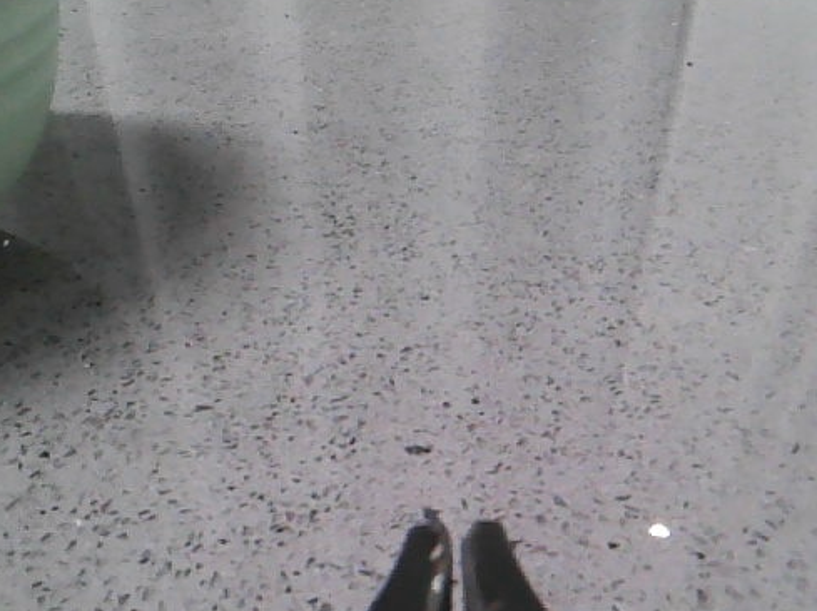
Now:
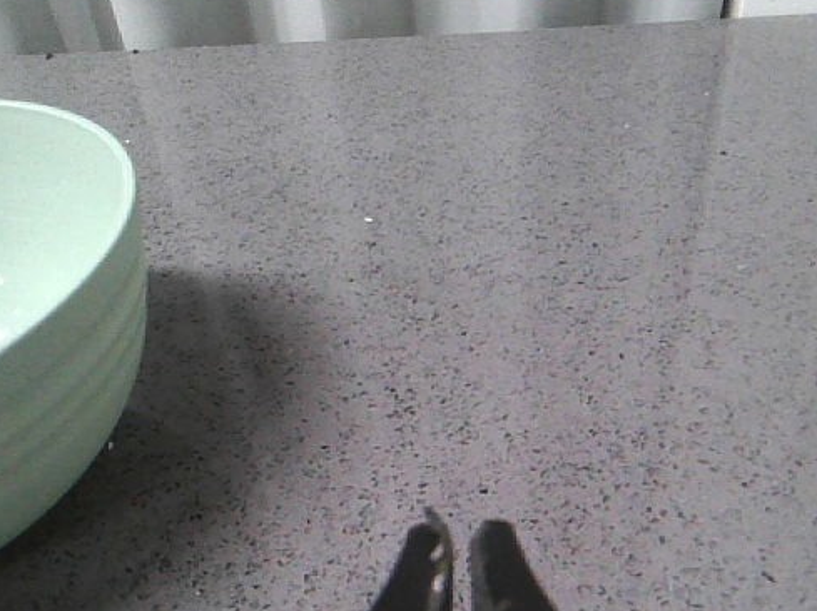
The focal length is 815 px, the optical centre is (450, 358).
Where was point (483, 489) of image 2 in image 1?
[424, 296]
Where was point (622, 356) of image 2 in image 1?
[581, 202]
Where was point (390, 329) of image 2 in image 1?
[333, 173]
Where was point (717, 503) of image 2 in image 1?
[678, 316]
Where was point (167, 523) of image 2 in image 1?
[60, 307]
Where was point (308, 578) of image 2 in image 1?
[218, 359]
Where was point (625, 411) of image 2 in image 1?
[583, 243]
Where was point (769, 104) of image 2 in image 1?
[736, 34]
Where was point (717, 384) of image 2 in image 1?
[681, 227]
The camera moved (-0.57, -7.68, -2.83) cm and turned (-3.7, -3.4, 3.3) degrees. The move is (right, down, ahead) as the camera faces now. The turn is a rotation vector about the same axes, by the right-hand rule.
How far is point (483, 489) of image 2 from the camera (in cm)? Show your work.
Same point in image 1: (424, 296)
Lens distortion: small
With the camera's turn undone = (424, 296) rotated by (3.7, 3.4, -3.3) degrees = (467, 243)
Shift in y = 243 - 489 = -246 px
Pixels from centre = 243 - 358 = -115 px
Depth = (focal length × move down - pixels from centre × move ahead) / shift = (815 × (-7.68) - (-115) × (-2.83)) / (-246) = (-6259.2 - 325.45) / (-246) = -6584.65 / (-246) = 26.8 cm
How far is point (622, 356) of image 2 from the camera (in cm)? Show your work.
Same point in image 1: (581, 202)
Lens distortion: small
With the camera's turn undone = (581, 202) rotated by (3.7, 3.4, -3.3) degrees = (622, 136)
Shift in y = 136 - 356 = -220 px
Pixels from centre = 136 - 358 = -222 px
Depth = (focal length × move down - pixels from centre × move ahead) / shift = (815 × (-7.68) - (-222) × (-2.83)) / (-220) = (-6259.2 - 628.26) / (-220) = -6887.46 / (-220) = 31.3 cm
